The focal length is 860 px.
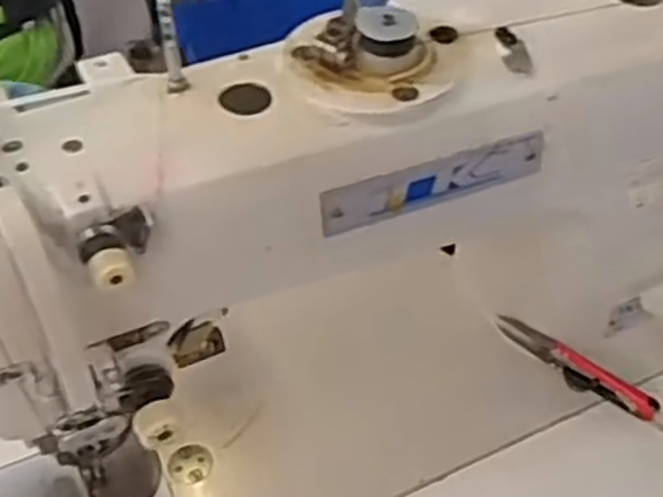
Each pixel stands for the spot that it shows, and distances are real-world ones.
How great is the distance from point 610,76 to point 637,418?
0.212 meters

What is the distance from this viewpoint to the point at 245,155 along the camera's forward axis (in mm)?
338

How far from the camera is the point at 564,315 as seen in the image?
0.516 m

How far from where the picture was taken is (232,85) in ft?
1.185

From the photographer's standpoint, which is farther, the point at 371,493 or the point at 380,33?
the point at 371,493

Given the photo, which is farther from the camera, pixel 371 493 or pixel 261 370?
pixel 261 370

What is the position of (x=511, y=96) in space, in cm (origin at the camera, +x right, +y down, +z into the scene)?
(7.7, -6.5, 37.1)

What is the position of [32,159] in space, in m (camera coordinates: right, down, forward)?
(-0.112, -0.033, 0.330)

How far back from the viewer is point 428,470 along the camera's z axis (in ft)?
1.599

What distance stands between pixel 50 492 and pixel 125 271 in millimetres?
225

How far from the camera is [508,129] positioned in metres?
0.376

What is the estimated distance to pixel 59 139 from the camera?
0.338m

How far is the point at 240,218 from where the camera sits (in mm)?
347

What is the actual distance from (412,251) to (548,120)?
8.68 inches

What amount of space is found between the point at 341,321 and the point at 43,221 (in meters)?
0.267

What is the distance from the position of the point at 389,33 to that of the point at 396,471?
24.9cm

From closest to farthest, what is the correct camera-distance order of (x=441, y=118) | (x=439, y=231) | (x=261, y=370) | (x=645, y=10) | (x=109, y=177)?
(x=109, y=177)
(x=441, y=118)
(x=645, y=10)
(x=261, y=370)
(x=439, y=231)

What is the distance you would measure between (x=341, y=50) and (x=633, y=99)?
5.63 inches

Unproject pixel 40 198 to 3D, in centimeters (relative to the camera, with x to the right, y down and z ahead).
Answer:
(-10.5, -1.8, 31.8)

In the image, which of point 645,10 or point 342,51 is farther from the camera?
point 645,10

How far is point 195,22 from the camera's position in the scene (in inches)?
55.17

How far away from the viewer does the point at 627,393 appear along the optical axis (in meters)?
0.496

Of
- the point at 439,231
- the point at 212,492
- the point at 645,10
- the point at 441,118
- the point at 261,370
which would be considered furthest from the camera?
the point at 439,231
